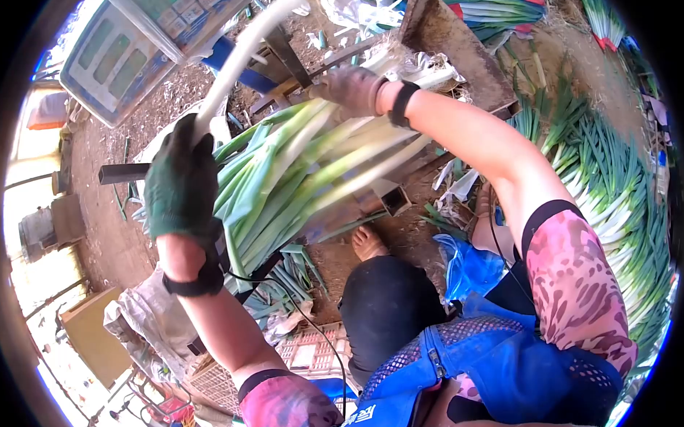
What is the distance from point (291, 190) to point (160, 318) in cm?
73.3

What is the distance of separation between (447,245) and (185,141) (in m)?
0.76

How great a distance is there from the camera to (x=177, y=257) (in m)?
0.16

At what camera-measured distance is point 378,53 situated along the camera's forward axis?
1.126 feet

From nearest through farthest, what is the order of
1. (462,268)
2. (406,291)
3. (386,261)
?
(406,291) < (386,261) < (462,268)

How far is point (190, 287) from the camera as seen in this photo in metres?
0.17

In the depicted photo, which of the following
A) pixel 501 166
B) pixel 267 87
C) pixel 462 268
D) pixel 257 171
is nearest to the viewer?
pixel 501 166

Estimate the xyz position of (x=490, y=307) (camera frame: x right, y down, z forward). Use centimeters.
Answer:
(25.2, 15.8, 29.2)

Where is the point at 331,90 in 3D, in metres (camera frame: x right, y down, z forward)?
(-0.017, -0.194, 0.315)

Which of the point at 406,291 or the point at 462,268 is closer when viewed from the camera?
the point at 406,291

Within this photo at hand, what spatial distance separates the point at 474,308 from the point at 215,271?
1.201ft

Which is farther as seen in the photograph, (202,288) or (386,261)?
(386,261)

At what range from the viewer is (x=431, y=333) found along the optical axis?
0.24 metres

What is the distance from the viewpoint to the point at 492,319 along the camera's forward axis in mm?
220

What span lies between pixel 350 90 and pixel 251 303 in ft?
2.87

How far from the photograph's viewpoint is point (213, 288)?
196mm

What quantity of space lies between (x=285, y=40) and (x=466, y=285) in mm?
911

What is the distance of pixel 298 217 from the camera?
0.47m

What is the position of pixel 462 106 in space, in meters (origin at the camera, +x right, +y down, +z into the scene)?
(0.144, -0.130, 0.218)

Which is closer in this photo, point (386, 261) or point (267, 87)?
point (386, 261)

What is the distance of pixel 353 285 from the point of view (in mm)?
315

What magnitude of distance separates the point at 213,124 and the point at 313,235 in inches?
20.14

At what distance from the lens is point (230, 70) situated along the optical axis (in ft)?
0.49
